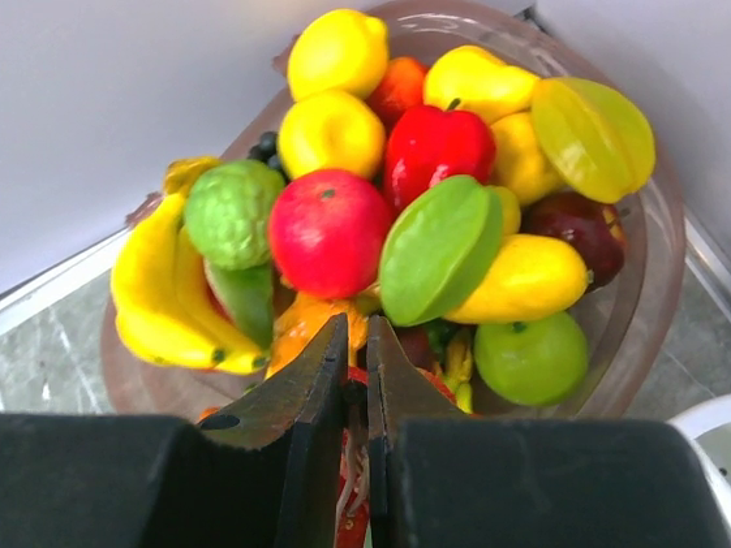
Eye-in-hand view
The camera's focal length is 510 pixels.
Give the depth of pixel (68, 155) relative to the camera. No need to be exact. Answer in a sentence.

I'd say 17 inches.

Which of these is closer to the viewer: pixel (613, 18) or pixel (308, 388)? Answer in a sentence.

Pixel (308, 388) is closer to the camera.

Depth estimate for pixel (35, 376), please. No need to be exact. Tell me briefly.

Depth: 22 inches.

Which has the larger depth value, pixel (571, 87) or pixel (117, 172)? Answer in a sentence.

Pixel (117, 172) is deeper.

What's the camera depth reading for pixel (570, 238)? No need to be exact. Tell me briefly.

Around 14 inches.

